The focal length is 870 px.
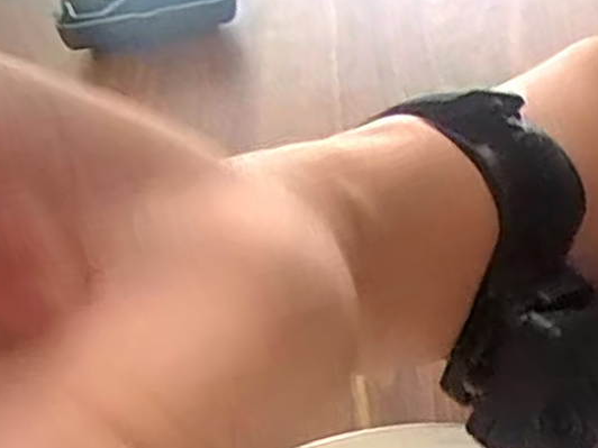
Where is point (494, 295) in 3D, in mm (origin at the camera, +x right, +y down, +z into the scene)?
(49, 18, 217)

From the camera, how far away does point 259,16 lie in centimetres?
56.5

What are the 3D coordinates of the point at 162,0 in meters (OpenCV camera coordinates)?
(-0.084, -0.138, 0.546)

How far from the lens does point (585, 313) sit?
0.22 meters

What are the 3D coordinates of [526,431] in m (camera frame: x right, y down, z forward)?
(0.050, 0.046, 0.190)

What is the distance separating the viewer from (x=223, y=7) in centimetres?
55.5

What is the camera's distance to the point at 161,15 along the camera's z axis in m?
0.54

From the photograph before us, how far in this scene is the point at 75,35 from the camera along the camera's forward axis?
56.6cm

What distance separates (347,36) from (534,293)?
0.34m

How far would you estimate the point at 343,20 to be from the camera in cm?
55.1

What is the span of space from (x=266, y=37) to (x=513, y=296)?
1.193 ft

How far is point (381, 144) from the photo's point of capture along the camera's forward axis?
7.80 inches

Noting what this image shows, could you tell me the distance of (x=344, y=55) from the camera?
0.52 metres

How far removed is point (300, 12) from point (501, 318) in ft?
1.28

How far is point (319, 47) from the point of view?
1.735ft
